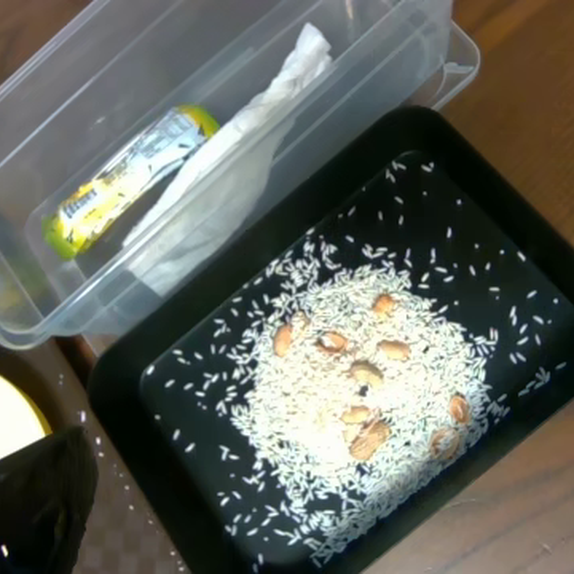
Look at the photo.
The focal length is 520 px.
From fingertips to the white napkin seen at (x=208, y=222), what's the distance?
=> Around 24 centimeters
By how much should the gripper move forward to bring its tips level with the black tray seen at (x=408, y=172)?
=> Around 27 centimeters
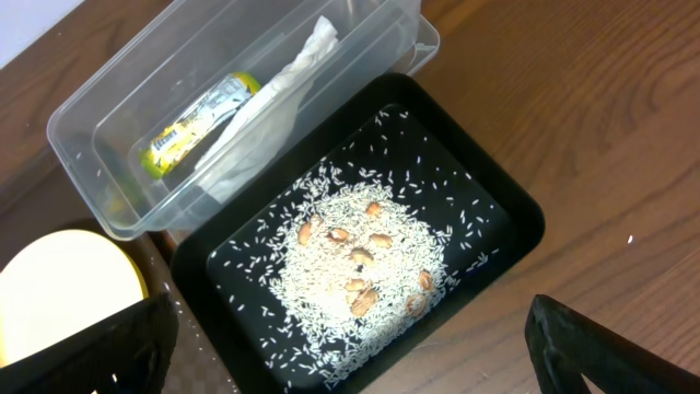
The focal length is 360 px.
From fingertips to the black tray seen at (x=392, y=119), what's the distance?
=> Around 27 centimeters
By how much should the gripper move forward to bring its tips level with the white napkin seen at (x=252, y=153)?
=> Around 22 centimeters
